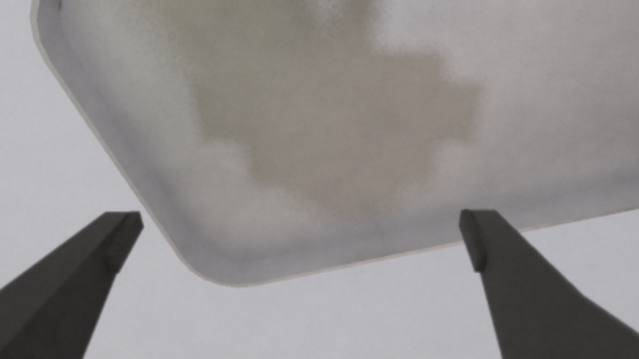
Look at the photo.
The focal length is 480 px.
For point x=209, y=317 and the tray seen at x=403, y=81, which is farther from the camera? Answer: Point x=209, y=317
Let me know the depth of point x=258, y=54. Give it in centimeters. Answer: ~19.7 cm
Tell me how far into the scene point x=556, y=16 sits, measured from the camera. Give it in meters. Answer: ~0.182 m
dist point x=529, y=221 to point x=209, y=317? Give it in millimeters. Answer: ~199 mm
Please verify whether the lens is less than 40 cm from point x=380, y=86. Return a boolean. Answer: True
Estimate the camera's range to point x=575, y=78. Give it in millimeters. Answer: ~196 mm
